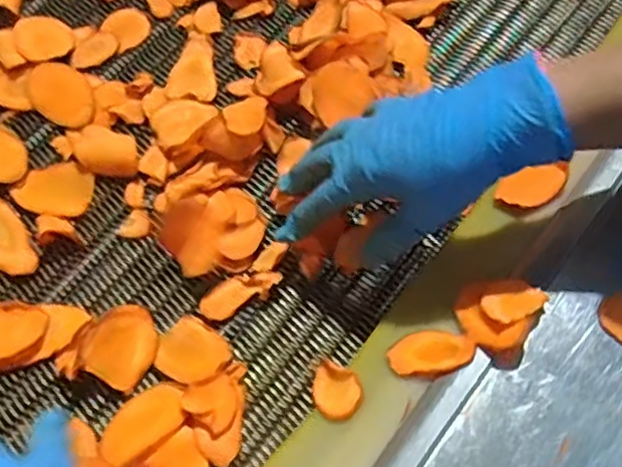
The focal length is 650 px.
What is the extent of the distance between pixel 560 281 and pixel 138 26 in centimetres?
41.1

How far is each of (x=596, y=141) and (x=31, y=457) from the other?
1.126 ft

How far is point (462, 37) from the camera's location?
540 millimetres

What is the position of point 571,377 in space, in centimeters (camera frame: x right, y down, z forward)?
(14.4, 7.9, 35.2)

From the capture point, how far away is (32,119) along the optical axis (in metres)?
0.536

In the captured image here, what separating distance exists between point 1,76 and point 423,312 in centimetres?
40.2

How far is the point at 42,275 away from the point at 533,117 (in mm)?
348

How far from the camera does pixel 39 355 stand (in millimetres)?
437

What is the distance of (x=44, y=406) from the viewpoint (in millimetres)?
424

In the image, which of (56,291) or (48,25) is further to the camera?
(48,25)

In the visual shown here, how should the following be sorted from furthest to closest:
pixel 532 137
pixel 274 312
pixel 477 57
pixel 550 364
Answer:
pixel 477 57 → pixel 274 312 → pixel 550 364 → pixel 532 137

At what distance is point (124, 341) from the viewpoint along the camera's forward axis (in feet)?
1.391

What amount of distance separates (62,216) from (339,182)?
226 mm

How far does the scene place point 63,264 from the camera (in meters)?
0.472

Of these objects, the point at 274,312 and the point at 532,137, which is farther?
the point at 274,312

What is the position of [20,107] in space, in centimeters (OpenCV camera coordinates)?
(-23.7, -10.2, 54.2)

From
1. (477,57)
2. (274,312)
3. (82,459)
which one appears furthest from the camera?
(477,57)

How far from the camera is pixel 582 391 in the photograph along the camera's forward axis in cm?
34.9

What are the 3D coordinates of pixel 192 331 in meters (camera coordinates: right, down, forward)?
(-0.079, 0.066, 0.438)

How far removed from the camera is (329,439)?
37.4 cm

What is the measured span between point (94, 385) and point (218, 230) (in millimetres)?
129

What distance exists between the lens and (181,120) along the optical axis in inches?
20.11

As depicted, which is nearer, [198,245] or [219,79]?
[198,245]
